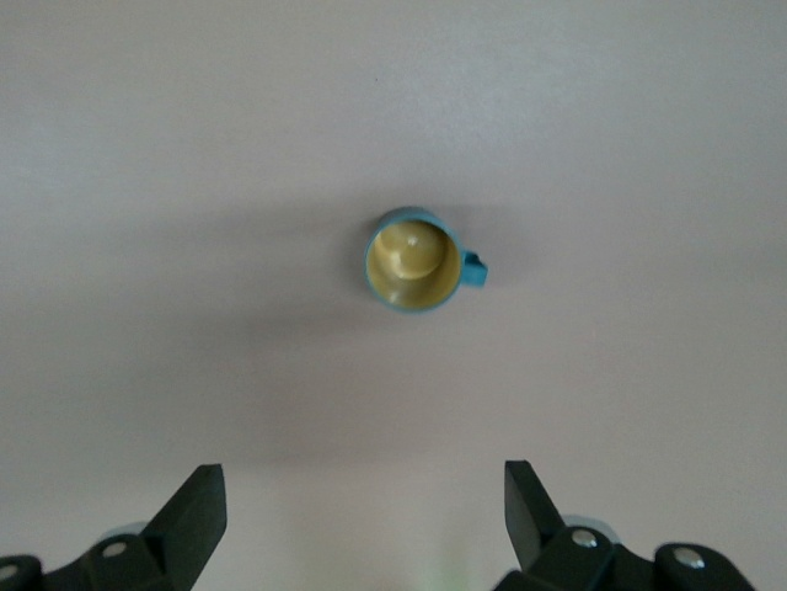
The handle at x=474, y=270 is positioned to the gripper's right.
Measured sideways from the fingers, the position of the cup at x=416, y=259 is 3.4 centimetres right.
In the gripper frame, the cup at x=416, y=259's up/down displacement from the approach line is 6.1 centimetres up.
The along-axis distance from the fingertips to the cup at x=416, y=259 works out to 32.6 centimetres.
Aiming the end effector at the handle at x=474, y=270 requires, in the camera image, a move up.
